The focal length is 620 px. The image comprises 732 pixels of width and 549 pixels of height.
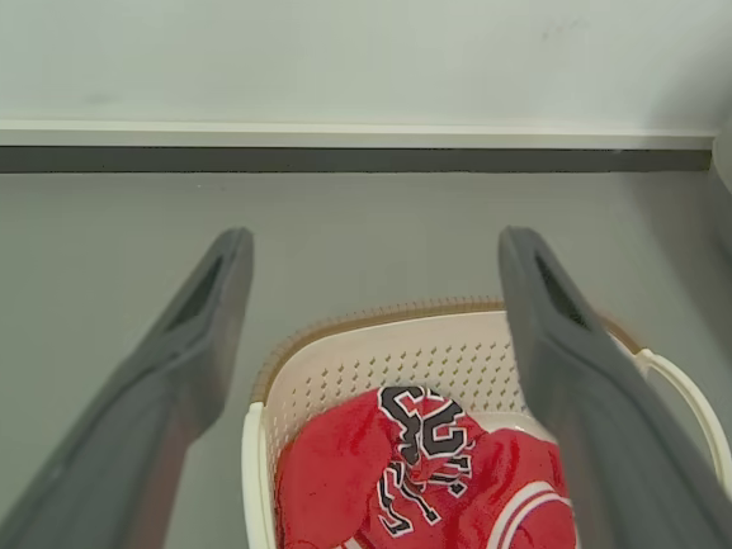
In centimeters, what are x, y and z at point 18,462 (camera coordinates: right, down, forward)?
(-27.1, 14.7, 48.7)

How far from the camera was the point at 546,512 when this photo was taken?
0.483 meters

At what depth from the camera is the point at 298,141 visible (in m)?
0.685

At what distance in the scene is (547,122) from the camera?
0.739 m

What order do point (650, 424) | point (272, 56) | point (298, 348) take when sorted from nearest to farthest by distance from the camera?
point (650, 424) < point (298, 348) < point (272, 56)

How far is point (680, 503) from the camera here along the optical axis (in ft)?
0.215

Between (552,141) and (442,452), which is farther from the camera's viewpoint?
(552,141)

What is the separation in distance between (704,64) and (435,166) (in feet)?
1.119

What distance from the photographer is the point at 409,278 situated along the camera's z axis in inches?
26.00

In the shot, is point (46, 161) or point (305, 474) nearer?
point (305, 474)

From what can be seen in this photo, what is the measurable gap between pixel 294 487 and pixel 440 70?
0.447m

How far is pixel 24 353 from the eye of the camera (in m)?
0.542

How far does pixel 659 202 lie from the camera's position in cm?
79.3

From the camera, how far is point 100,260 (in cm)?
61.3

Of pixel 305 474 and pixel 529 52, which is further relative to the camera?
pixel 529 52

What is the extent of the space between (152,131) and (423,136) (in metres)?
0.300

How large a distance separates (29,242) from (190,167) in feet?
0.603

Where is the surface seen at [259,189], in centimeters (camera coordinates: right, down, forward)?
(-12.2, -9.8, 70.4)

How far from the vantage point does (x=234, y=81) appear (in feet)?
2.055

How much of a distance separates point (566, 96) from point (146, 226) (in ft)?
1.634

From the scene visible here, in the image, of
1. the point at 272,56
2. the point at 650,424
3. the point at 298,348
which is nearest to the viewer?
the point at 650,424

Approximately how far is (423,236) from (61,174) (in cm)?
40.5

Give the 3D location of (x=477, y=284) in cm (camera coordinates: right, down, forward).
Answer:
(12.1, 1.0, 67.0)
